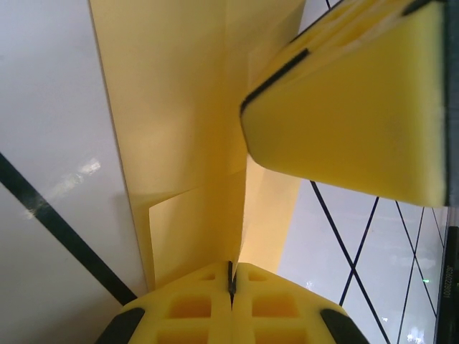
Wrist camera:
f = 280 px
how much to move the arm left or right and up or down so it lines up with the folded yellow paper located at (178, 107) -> left 1.8 cm / up 5.0 cm
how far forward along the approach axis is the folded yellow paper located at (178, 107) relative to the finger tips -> 2.5 cm
